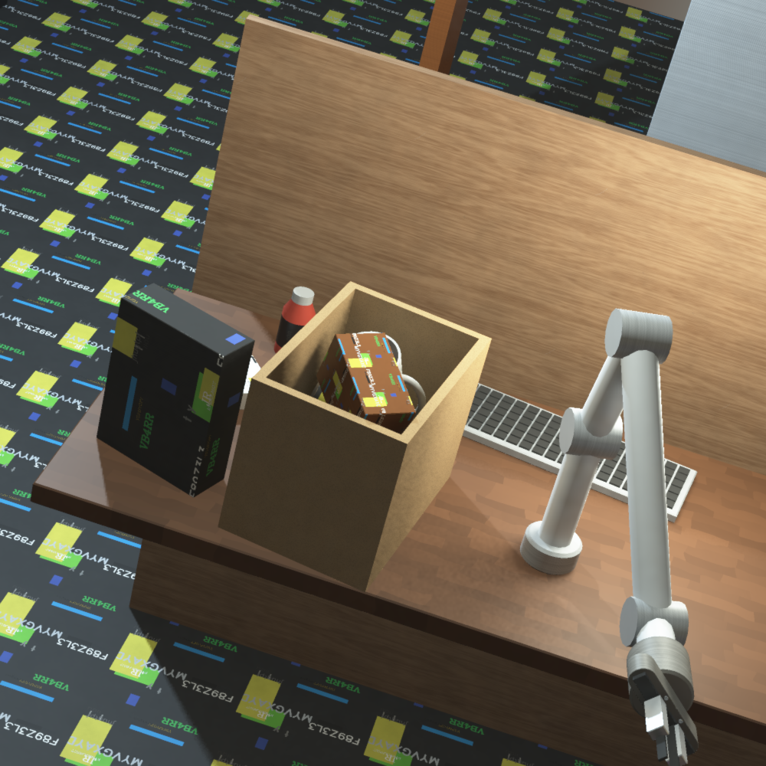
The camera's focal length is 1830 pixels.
The z-distance from the camera to the bottle at pixel x=295, y=315 is 2.6 metres.
Seen from the camera, the box at pixel x=174, y=388 lies at a depth of 2.2 metres.
The distance separating pixel x=564, y=495 and pixel x=406, y=255 is roughly 0.6 metres.
Looking through the camera, pixel x=564, y=495 is about 2.3 metres away.
The camera depth at pixel x=640, y=626 is 2.1 metres.
In this photo, of pixel x=406, y=255 and pixel x=662, y=499, the one closer to the camera is pixel x=662, y=499.
The z-distance from the camera to pixel x=112, y=358 is 2.3 metres.
